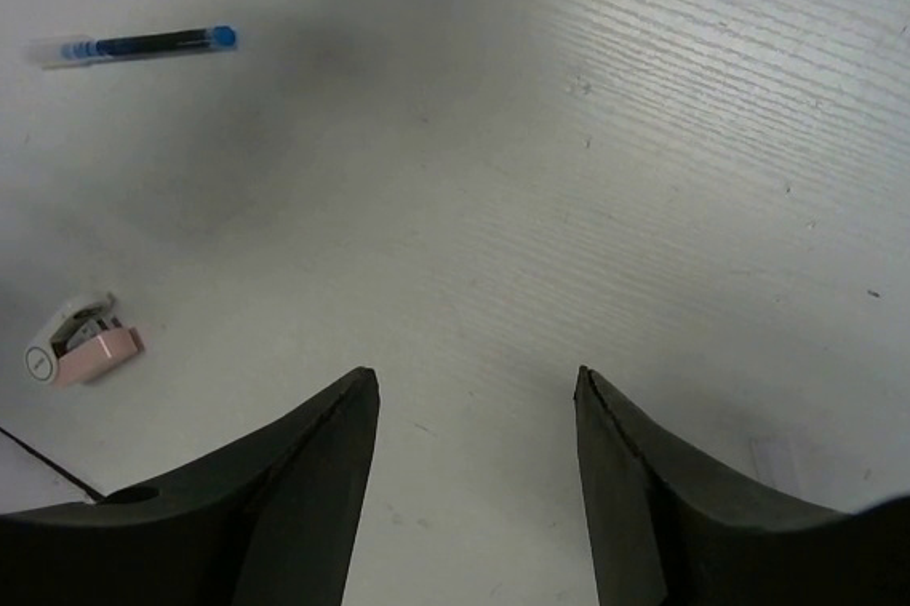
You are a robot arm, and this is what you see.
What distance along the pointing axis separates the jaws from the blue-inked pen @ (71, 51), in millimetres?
252
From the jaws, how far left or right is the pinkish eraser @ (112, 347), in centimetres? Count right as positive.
-21.9
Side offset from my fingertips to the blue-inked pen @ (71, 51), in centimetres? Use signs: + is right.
-23.9
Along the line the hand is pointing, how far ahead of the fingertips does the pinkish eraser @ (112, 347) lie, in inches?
5.0
